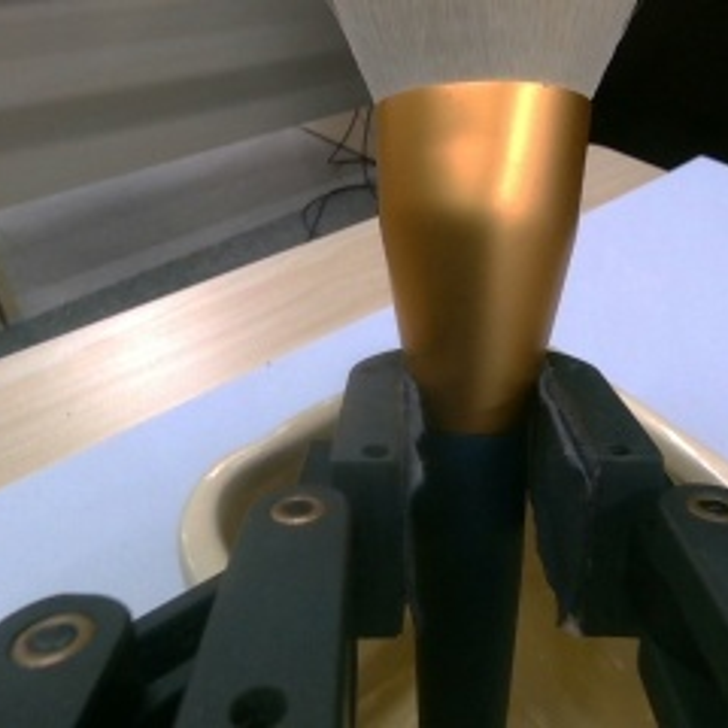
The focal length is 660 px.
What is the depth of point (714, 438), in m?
0.27
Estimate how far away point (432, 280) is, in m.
0.08
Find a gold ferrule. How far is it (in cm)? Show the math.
Pixel: (483, 141)
Edge pixels: (482, 83), (482, 432)
Size in pixels = 432 − 83 = 349 px
Physical size ≈ 4.2 cm
Depth = focal length × physical size ÷ size in pixels = 660 × 4.2 ÷ 349 = 7.9 cm
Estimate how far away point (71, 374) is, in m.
0.30
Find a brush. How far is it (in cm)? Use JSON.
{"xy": [480, 68], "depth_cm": 7.8}
